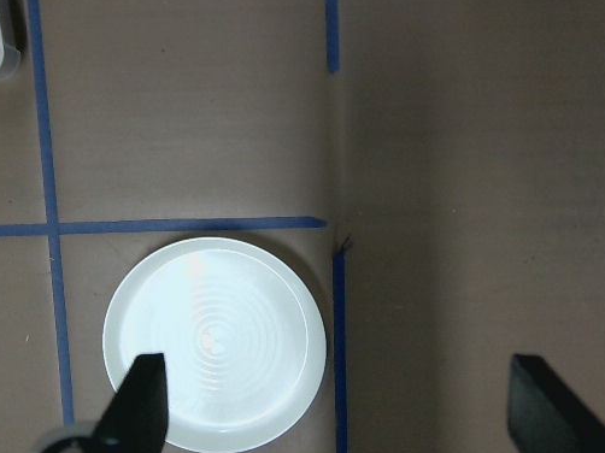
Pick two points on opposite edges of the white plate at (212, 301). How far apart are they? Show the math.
True size ~ 18.4 cm
Opposite edges: (137, 264), (295, 422)
Apparent size = sqrt((295 - 137)**2 + (422 - 264)**2) = 223 px
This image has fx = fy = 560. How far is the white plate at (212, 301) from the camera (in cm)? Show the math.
Depth = focal length * true size / apparent size = 560 * 18.4 / 223 = 46.2 cm
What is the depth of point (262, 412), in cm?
47.0
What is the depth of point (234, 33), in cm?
43.9
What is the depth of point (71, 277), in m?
0.469
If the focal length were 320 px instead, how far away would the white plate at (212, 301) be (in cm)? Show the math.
Depth = focal length * true size / apparent size = 320 * 18.4 / 223 = 26.4 cm
